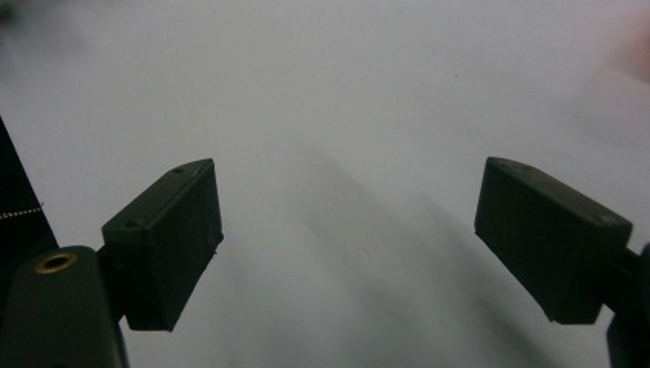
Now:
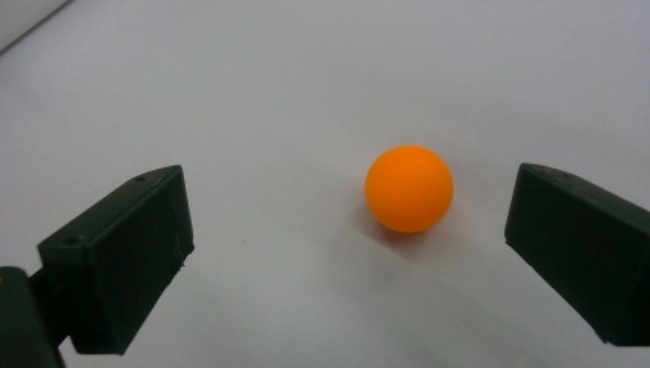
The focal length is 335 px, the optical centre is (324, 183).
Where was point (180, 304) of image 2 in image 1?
[375, 131]
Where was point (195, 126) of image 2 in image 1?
out of view
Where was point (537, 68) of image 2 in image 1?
out of view
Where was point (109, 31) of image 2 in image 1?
out of view
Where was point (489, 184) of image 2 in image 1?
out of view
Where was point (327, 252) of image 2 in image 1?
[575, 92]
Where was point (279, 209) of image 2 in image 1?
[503, 44]
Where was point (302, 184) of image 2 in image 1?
[536, 19]
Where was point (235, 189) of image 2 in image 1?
[441, 22]
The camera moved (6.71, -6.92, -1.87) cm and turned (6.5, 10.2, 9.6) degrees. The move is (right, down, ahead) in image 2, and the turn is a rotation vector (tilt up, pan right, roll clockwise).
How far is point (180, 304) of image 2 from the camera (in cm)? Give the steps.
Same point in image 1: (375, 131)
Lens distortion: small
Without the rotation = (375, 131) rotated by (-6.5, -10.2, -9.6) degrees = (309, 167)
Shift in y = 167 - 304 = -137 px
Pixels from centre = 167 - 183 = -16 px
Depth = (focal length * move down - pixels from centre * move ahead) / shift = (335 * (-6.92) - (-16) * (-1.87)) / (-137) = (-2318.2 - 29.92) / (-137) = -2348.12 / (-137) = 17.1 cm
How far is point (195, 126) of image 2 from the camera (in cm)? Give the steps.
Same point in image 1: out of view, so can't triangulate
Depth ~ 22.6 cm
